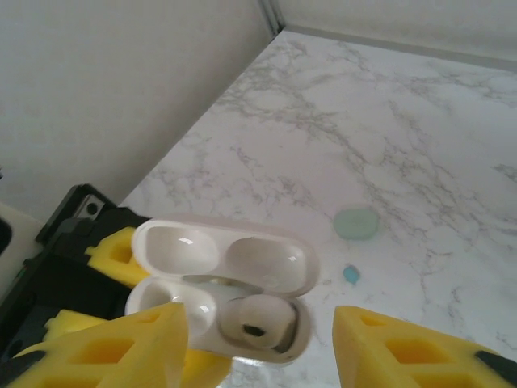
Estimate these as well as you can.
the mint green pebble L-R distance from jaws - right: 132 mm
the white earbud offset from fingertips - right: 0 mm, then down: 3 mm, then forward: 1 mm
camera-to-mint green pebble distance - 451 mm
